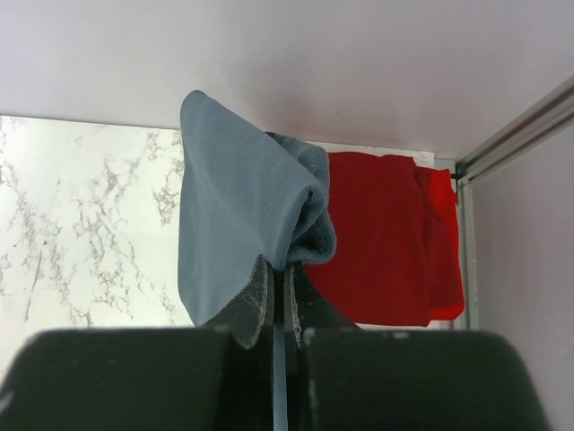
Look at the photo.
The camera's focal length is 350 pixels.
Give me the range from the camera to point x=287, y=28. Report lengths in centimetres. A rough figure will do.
30 centimetres
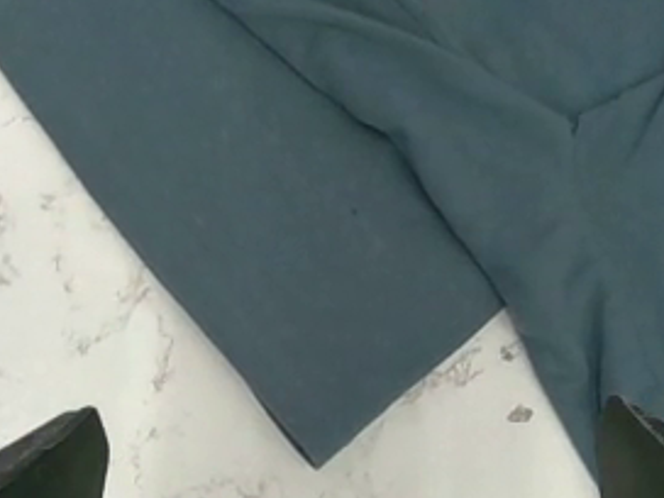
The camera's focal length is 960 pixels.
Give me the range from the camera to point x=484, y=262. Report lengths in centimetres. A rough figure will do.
40 centimetres
